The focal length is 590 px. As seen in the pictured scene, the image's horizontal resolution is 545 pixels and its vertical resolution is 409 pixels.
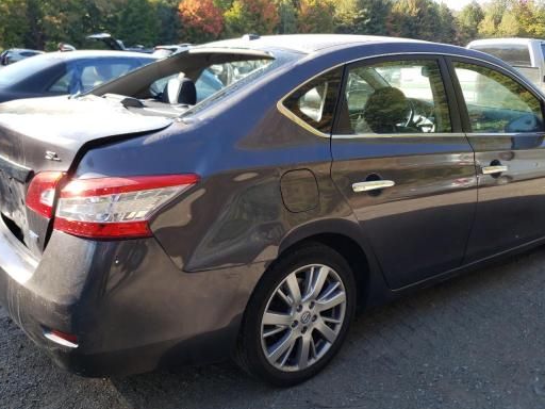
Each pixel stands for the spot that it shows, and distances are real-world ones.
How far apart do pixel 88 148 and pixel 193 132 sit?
40cm

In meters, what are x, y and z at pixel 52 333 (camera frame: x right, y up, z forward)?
(-0.84, -0.50, 2.28)

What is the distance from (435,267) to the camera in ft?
10.9

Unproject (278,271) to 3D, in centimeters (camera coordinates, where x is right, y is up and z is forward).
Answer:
(3, -29, 256)

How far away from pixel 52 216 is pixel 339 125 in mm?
1329

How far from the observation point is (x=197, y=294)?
90.9 inches

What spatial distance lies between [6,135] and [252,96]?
111 cm

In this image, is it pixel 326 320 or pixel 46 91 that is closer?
pixel 326 320

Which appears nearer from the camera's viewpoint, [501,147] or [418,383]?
[418,383]

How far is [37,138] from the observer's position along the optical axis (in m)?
2.43

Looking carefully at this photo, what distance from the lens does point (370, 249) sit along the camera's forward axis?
115 inches

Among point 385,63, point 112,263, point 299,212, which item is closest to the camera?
point 112,263

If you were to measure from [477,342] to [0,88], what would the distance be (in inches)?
195

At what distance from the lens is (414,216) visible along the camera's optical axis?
305cm

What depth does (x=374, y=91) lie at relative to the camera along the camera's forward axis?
3.00 m

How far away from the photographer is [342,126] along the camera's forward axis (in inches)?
110

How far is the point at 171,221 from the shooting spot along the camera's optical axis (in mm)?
2213

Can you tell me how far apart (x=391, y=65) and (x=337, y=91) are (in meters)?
0.46

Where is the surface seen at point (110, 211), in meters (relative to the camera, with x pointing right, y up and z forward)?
(-0.58, -0.03, 2.14)

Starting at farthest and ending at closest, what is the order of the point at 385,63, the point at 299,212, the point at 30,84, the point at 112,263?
the point at 30,84 → the point at 385,63 → the point at 299,212 → the point at 112,263

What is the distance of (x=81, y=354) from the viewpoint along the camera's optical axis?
7.28 feet

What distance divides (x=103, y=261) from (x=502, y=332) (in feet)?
7.58

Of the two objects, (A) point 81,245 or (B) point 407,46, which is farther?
(B) point 407,46
